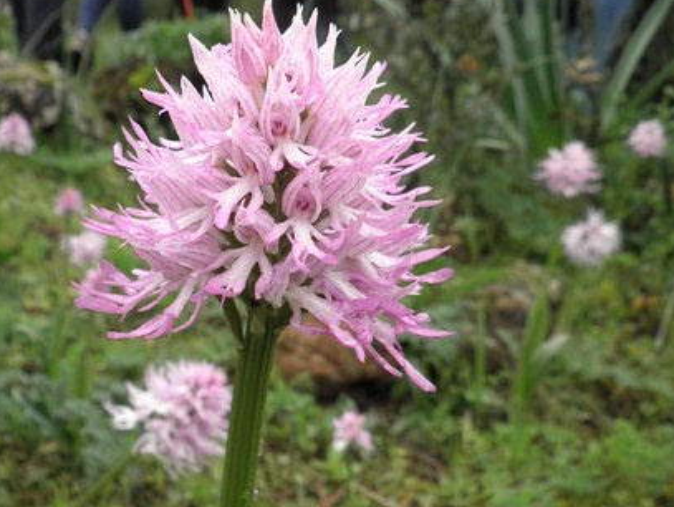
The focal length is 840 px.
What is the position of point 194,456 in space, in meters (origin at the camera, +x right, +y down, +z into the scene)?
(-0.31, 0.44, 1.81)

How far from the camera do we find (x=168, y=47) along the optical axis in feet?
20.5

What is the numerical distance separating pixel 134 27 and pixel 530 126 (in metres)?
3.90

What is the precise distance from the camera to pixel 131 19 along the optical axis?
6.81m

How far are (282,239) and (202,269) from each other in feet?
0.26

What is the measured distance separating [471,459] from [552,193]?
5.72ft

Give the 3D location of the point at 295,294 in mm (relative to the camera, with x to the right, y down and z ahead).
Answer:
(-38, 37, 778)

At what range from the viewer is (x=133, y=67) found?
5.22 metres

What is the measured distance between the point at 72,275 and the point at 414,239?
229 cm

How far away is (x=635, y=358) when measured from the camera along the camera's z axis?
3128mm

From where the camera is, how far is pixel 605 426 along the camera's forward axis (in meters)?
2.74

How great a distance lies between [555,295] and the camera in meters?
3.35

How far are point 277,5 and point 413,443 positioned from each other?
460 cm

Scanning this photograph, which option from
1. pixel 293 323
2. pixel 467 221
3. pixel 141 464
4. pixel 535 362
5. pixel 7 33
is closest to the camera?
pixel 293 323

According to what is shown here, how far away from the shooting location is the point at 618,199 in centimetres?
411

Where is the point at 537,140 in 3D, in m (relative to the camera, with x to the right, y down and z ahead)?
(1.01, -0.57, 4.34)

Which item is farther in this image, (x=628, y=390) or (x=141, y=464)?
(x=628, y=390)

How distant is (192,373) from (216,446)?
0.17m

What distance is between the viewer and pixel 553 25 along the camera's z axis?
4.36 m

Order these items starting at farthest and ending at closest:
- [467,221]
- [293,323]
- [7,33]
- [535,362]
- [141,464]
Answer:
[7,33] > [467,221] > [535,362] > [141,464] > [293,323]

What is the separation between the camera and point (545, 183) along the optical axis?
13.0 ft

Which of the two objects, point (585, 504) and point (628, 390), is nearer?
point (585, 504)

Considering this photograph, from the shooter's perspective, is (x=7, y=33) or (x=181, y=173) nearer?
(x=181, y=173)
